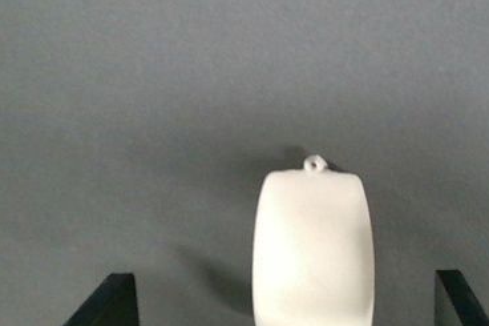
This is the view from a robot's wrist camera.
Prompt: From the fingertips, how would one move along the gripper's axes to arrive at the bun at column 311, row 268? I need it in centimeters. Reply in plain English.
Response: Approximately 0.8 centimeters right, 2.0 centimeters up and 1.9 centimeters back.

